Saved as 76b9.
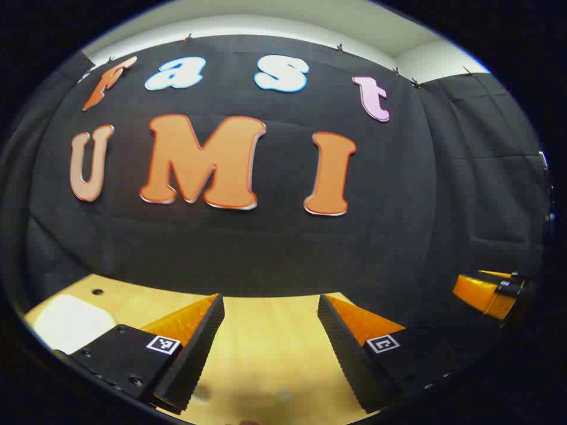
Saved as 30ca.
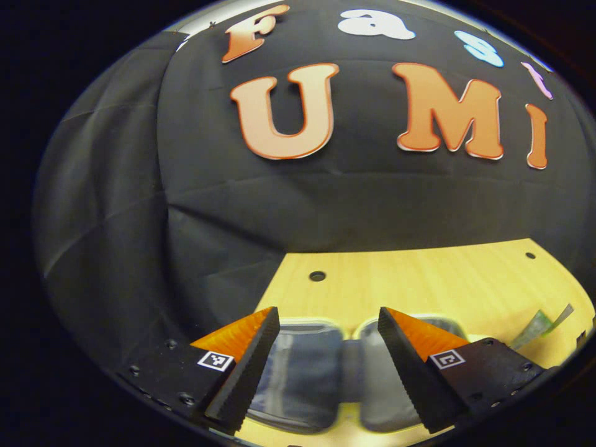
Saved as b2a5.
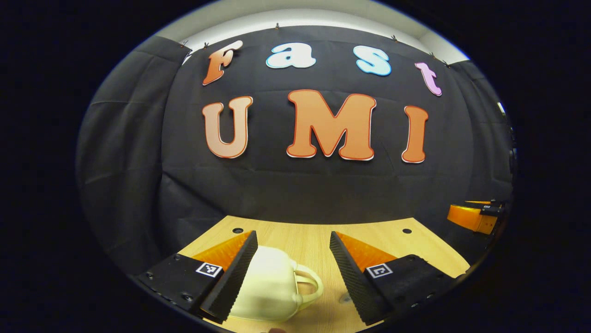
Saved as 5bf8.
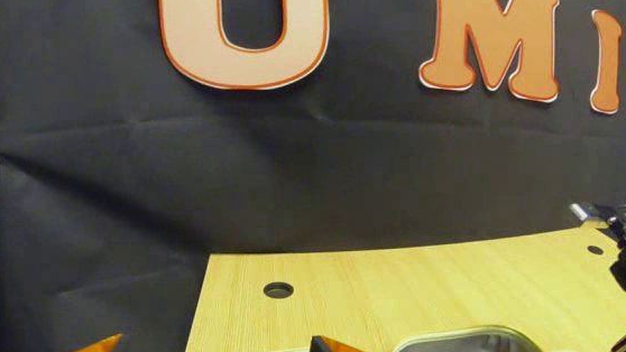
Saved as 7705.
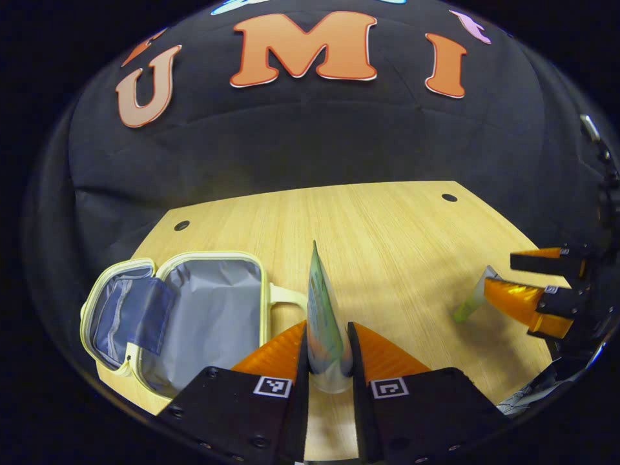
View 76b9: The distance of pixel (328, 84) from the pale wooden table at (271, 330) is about 38.7 inches.
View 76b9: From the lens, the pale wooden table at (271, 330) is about 18.6 inches away.
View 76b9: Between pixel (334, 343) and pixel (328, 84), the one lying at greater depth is pixel (328, 84).
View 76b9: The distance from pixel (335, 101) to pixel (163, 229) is 31.6 inches.
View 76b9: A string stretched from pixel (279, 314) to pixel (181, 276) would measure 15.8 inches.
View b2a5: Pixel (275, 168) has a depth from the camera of 26.7 inches.
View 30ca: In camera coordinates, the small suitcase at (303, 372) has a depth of 10.6 inches.
